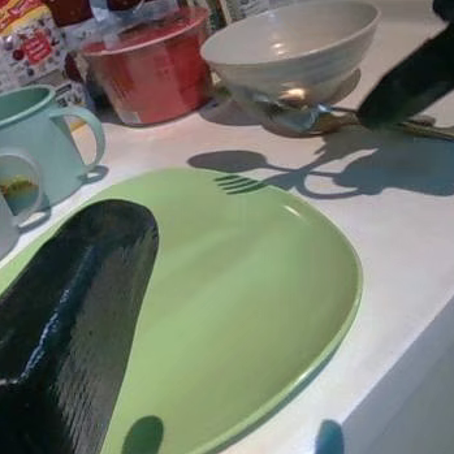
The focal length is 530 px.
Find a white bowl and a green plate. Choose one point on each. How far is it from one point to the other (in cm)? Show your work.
White bowl: at (325, 55), depth ≈ 39.7 cm
Green plate: at (250, 305), depth ≈ 27.4 cm
Offset across the image ≈ 16.8 cm
Depth offset = 39.7 - 27.4 = 12.3 cm
Total distance = √(offset across the image² + depth offset²) = √(16.8² + 12.3²) = 20.8 cm
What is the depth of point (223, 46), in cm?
49.1
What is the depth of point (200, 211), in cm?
34.9
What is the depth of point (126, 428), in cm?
22.1
